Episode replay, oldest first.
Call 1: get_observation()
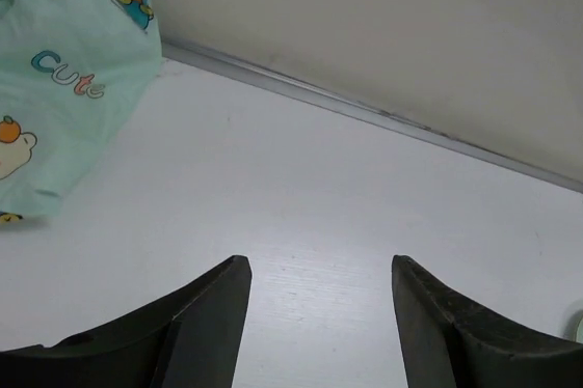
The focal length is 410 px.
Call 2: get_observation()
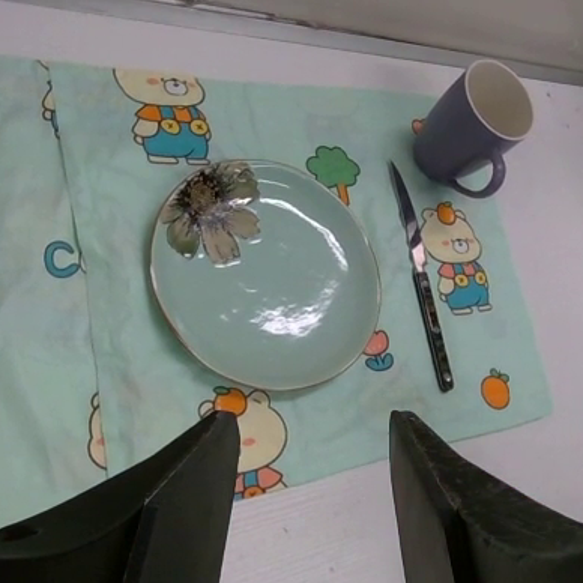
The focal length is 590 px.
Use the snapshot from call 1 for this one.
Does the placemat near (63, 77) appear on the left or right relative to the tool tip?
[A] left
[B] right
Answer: A
